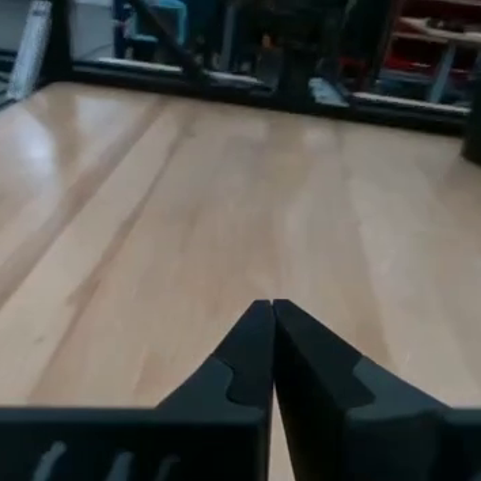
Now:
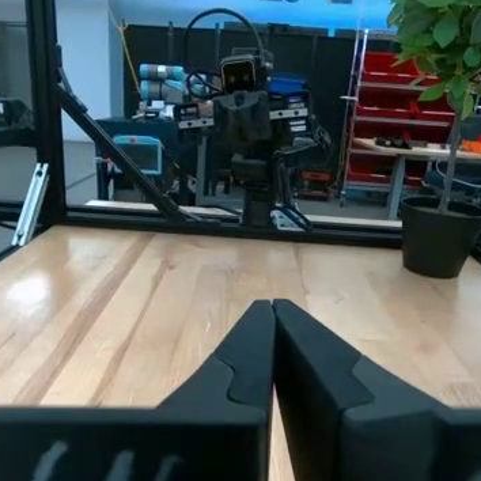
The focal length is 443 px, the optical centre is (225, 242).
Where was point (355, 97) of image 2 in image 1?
out of view
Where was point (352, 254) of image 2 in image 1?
[401, 138]
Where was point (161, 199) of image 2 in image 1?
[184, 56]
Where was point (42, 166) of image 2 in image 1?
[41, 4]
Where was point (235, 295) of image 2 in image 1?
[264, 172]
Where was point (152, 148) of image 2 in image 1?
[176, 13]
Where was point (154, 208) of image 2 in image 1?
[175, 69]
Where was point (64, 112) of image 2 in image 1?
out of view
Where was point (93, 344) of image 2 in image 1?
[95, 213]
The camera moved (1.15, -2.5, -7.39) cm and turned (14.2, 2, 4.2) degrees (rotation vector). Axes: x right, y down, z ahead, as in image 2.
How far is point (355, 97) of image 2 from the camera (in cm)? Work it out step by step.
Match in image 1: out of view, so can't triangulate
Depth ≈ 368.9 cm
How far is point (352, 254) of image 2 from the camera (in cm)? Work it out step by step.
Match in image 1: (401, 138)
Lens distortion: small
Without the rotation = (401, 138) rotated by (-14.2, -2, -4.2) degrees = (375, 239)
Disparity in x = 375 − 352 = 23 px
Pixels from centre = 375 − 225 = 150 px
Depth = (focal length × move right − pixels from centre × move ahead) ÷ disparity = (443 × 1.15 − 150 × (-7.39)) ÷ 23 = (509.45 − (-1108.5)) ÷ 23 = 1617.95 ÷ 23 = 70.3 cm
